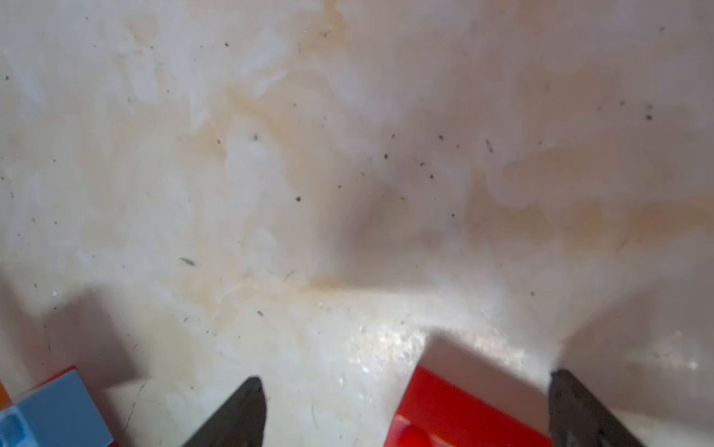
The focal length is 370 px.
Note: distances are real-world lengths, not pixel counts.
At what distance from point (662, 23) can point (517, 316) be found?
0.072 meters

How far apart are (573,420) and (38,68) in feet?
0.718

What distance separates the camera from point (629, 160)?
3.00 inches

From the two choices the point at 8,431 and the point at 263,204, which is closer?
the point at 263,204

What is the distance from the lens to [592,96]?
7.6cm

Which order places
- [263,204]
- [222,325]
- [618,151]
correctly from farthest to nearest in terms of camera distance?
[222,325]
[263,204]
[618,151]

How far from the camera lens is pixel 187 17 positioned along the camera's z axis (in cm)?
12.0

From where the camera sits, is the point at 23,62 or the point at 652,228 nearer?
the point at 652,228

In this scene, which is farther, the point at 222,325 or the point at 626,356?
the point at 222,325

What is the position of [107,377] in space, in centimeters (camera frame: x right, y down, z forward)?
(-11.9, 6.8, 20.2)

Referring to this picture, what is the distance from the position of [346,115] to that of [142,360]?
0.487 ft

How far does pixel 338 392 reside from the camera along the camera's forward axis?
136 mm

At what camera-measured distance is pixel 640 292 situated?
0.083m

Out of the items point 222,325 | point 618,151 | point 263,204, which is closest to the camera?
point 618,151

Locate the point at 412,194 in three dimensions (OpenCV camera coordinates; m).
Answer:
(0.016, -0.008, 0.102)

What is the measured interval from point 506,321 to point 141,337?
0.519 feet

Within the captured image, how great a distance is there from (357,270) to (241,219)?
46 millimetres

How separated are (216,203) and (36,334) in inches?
6.15

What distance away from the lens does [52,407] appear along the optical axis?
0.532 ft

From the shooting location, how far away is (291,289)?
0.133 meters

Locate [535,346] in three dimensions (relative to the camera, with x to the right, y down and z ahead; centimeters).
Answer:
(5.0, 3.1, 9.9)

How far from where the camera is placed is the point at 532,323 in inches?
3.83

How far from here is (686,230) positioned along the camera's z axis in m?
0.075
